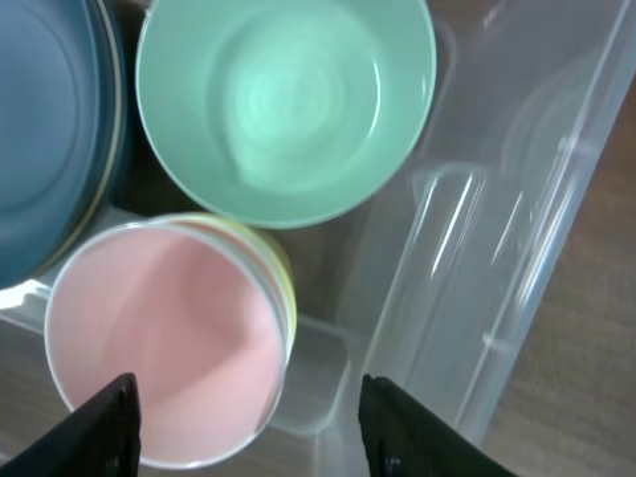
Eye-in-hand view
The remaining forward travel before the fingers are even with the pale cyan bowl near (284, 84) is 6.3 inches.
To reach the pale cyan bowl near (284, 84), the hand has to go right.
